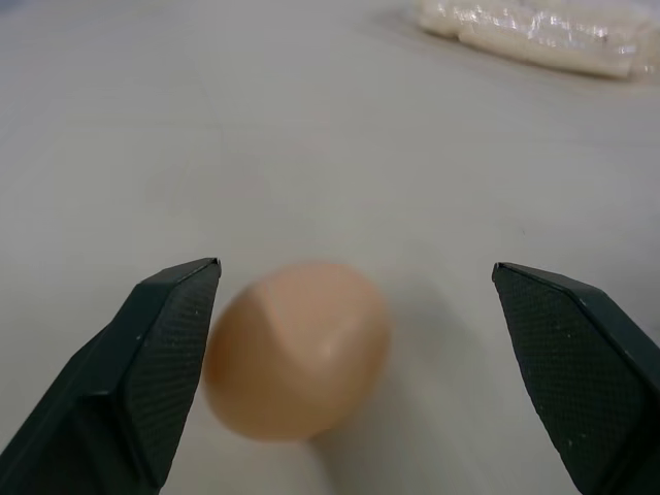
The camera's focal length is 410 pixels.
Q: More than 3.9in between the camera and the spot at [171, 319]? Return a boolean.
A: false
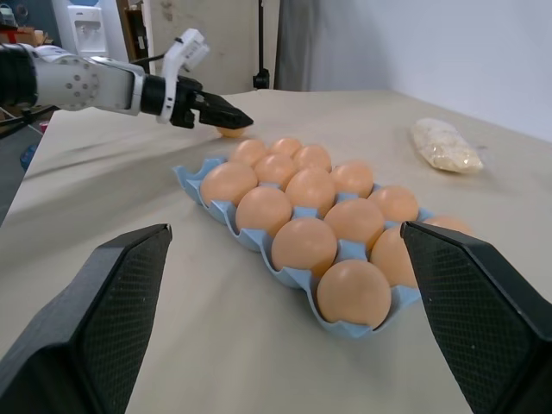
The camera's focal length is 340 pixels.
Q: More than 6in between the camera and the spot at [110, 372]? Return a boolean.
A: false
